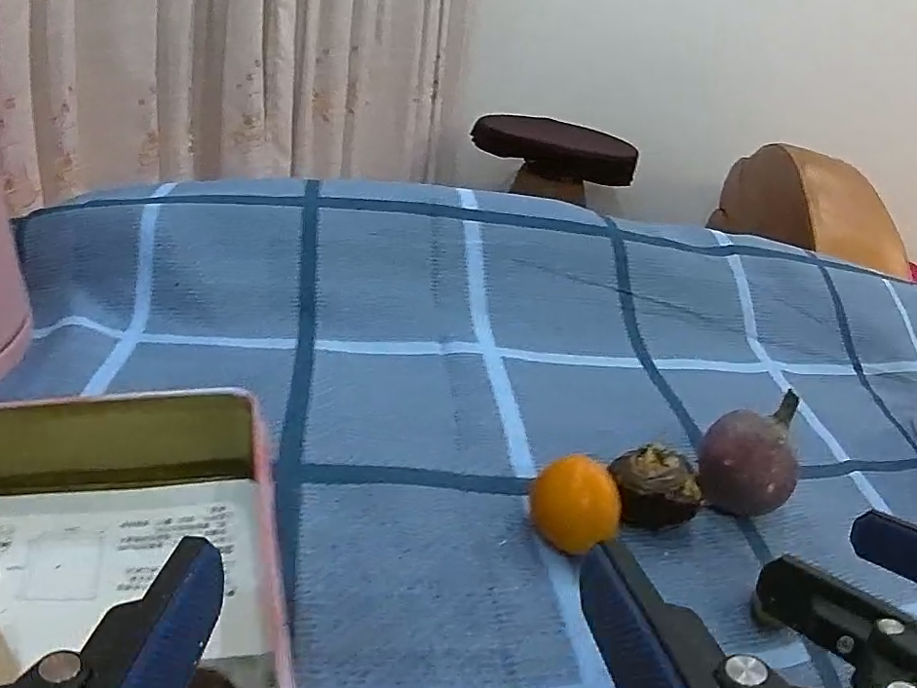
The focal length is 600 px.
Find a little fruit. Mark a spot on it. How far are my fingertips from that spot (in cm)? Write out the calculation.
Where the fingertips would meet: pixel (395, 545), depth ≈ 13.1 cm
Little fruit: pixel (573, 502), depth ≈ 21.7 cm
Forward = object depth - fingertip depth = 21.7 - 13.1 = 8.6 cm
Right of the fingertips ≈ 6.7 cm
Down from the fingertips ≈ 0.8 cm
Distance = √(forward² + right² + down²) = √(8.6² + 6.7² + 0.8²) = 10.9 cm
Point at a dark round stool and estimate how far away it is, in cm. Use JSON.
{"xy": [562, 155], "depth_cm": 189.0}
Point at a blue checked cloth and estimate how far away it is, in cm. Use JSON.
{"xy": [427, 344], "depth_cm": 34.2}
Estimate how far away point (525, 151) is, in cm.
192.2
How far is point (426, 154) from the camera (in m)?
2.26
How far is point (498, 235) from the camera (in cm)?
38.0
